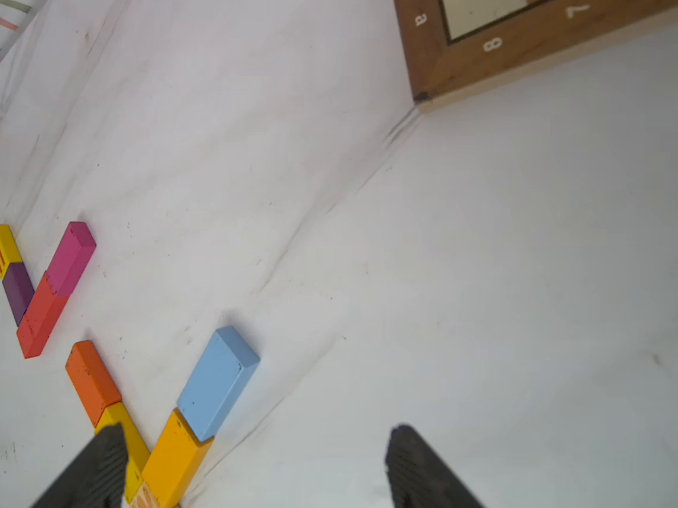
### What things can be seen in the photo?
There are several colourful blocks, the corner of a wooden board with numbers on it, a marbled white surface and two dark gripper tips.

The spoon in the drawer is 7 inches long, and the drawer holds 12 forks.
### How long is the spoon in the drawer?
The spoon in the drawer is 7 inches long.

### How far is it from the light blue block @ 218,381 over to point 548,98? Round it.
0.20m

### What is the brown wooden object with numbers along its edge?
The corner of a board

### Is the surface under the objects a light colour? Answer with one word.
Yes

